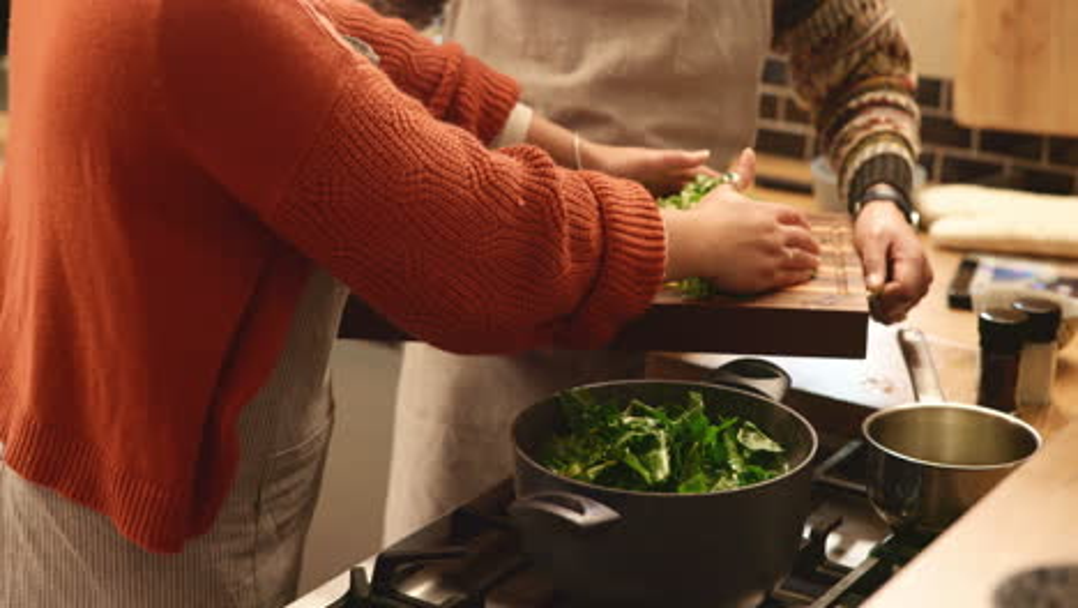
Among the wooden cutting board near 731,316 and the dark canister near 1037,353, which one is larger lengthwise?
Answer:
the wooden cutting board
